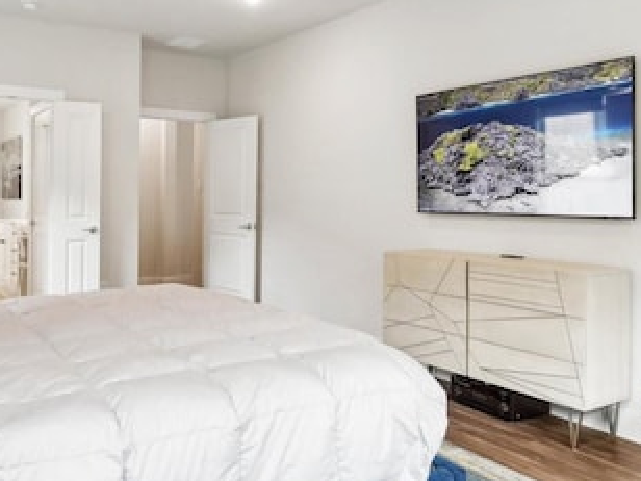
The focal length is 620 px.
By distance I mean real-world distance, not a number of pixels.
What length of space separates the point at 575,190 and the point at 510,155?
0.43 metres

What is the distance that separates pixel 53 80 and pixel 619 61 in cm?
411

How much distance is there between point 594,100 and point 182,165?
5406 mm

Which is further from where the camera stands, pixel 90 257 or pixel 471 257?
pixel 90 257

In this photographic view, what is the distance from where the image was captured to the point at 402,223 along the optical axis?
453cm

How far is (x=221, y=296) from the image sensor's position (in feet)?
9.79

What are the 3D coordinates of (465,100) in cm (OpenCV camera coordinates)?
(90, -89, 398)

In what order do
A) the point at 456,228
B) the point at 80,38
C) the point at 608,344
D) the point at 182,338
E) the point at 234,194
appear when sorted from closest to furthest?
the point at 182,338 → the point at 608,344 → the point at 456,228 → the point at 80,38 → the point at 234,194

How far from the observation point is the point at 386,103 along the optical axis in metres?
4.61

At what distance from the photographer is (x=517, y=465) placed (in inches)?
120

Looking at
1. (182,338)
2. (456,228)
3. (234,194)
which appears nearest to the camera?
(182,338)

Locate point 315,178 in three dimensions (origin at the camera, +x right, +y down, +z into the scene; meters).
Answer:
(-0.06, -0.55, 5.30)

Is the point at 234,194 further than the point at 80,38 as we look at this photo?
Yes

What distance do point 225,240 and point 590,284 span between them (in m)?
3.76

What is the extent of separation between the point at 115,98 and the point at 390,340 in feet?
10.3

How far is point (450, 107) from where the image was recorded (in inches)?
160

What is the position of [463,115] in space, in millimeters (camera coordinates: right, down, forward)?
(887, -805, 4001)

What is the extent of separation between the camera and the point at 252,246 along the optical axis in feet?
19.3

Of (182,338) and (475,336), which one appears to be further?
(475,336)

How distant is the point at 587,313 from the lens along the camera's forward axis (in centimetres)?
312

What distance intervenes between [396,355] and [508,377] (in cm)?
159

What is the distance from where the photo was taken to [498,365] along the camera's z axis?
11.5ft

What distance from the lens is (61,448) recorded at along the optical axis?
138 centimetres
